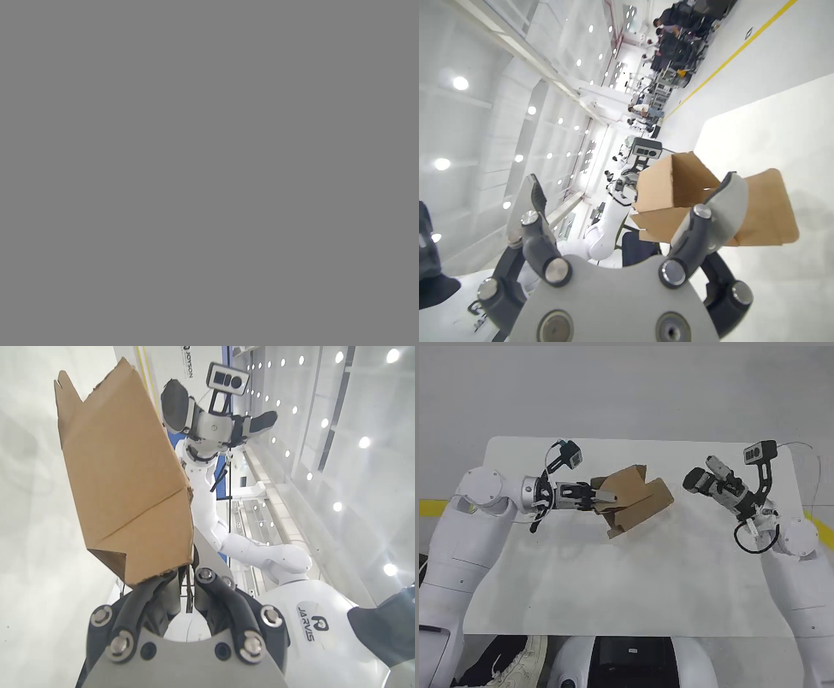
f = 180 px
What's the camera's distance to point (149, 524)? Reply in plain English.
From the viewpoint of this photo, point (149, 524) is 0.3 ft away.
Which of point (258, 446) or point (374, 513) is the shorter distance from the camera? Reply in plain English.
Of the two, point (258, 446) and point (374, 513), the one nearest the camera is point (374, 513).
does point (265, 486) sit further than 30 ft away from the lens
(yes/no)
no
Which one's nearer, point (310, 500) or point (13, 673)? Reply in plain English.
Of point (310, 500) and point (13, 673), the one in front from the camera's view is point (13, 673).
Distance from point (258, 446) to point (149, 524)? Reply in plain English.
From point (149, 524) to point (258, 446) it is 25.2 ft.
